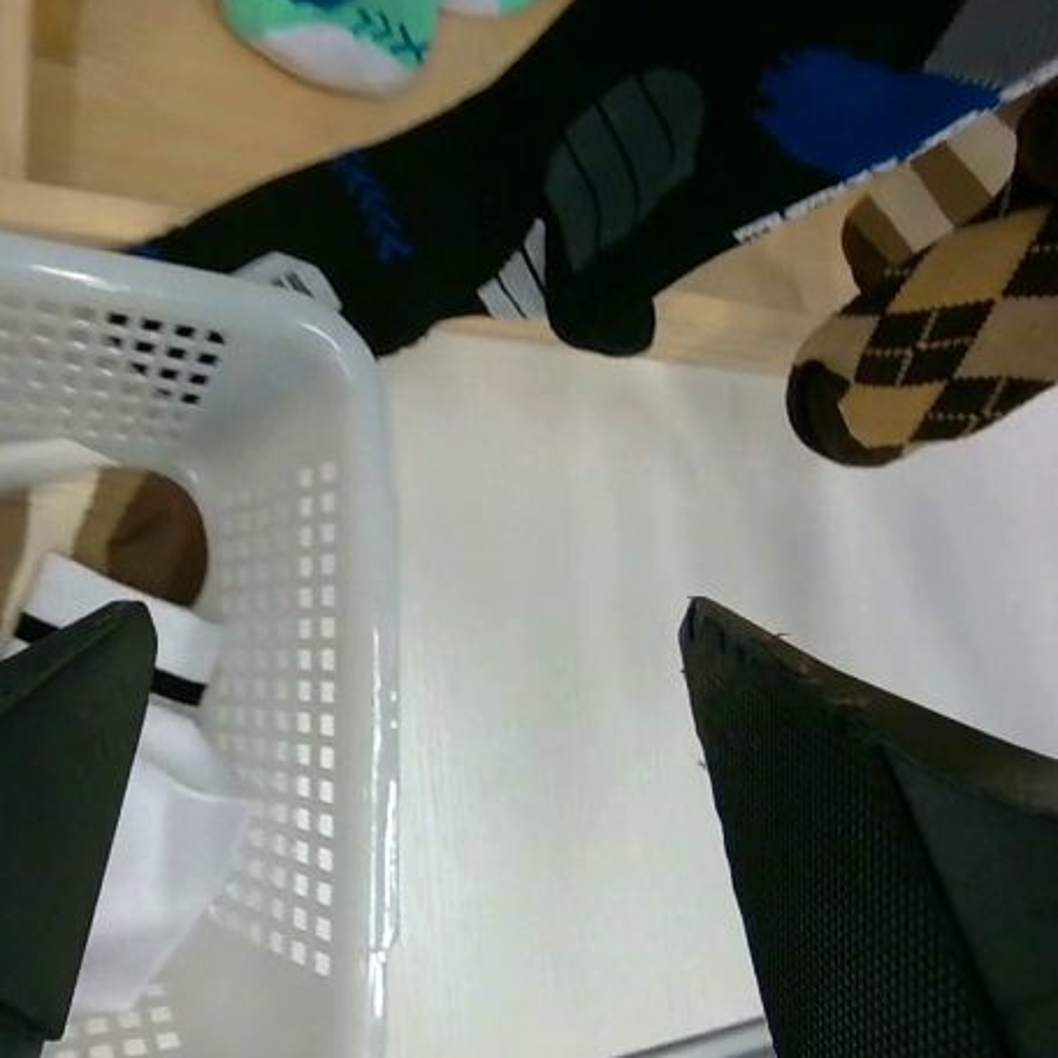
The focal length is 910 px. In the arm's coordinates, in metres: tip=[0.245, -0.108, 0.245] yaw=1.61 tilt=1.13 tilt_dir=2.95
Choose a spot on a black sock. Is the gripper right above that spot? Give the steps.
Black sock: at (711, 87)
Spot straight below the gripper: (157, 667)
Gap right in the picture ≈ 0.077 m
Gap up in the picture ≈ 0.124 m
Picture right, in the arm's axes = (cos(yaw), sin(yaw)) = (cos(1.61), sin(1.61)) = (-0.039, 0.999)
Picture up, in the arm's axes = (-sin(yaw), cos(yaw)) = (-0.999, -0.039)
Move = gap right · picture right + gap up · picture up = 0.077 · (-0.039, 0.999) + 0.124 · (-0.999, -0.039) = (-0.127, 0.072) m
Goal = tip + move = (0.245, -0.108) + (-0.127, 0.072) = (0.118, -0.036) m
Distance to move = √((-0.127)² + 0.072²) = 0.146 m
Lined up (within 0.02 m)? 0.146 ≥ 0.02, so no
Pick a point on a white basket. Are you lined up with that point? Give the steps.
White basket: at (221, 383)
Spot straight below the gripper: (157, 667)
Gap right in the picture ≈ 0.005 m
Gap up in the picture ≈ 0.096 m
Picture right, in the arm's axes = (cos(yaw), sin(yaw)) = (cos(1.61), sin(1.61)) = (-0.039, 0.999)
Picture up, in the arm's axes = (-sin(yaw), cos(yaw)) = (-0.999, -0.039)
Move = gap right · picture right + gap up · picture up = 0.005 · (-0.039, 0.999) + 0.096 · (-0.999, -0.039) = (-0.096, 0.001) m
Goal = tip + move = (0.245, -0.108) + (-0.096, 0.001) = (0.149, -0.107) m
Distance to move = √((-0.096)² + 0.001²) = 0.096 m
Lined up (within 0.02 m)? 0.096 ≥ 0.02, so no
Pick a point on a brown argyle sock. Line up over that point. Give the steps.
Brown argyle sock: at (1017, 302)
Spot straight below the gripper: (157, 667)
Gap right in the picture ≈ 0.250 m
Gap up in the picture ≈ 0.120 m
Picture right, in the arm's axes = (cos(yaw), sin(yaw)) = (cos(1.61), sin(1.61)) = (-0.039, 0.999)
Picture up, in the arm's axes = (-sin(yaw), cos(yaw)) = (-0.999, -0.039)
Move = gap right · picture right + gap up · picture up = 0.250 · (-0.039, 0.999) + 0.120 · (-0.999, -0.039) = (-0.130, 0.245) m
Goal = tip + move = (0.245, -0.108) + (-0.130, 0.245) = (0.115, 0.137) m
Distance to move = √((-0.130)² + 0.245²) = 0.277 m
Lined up to begin with (within 0.02 m)? 0.277 ≥ 0.02, so no
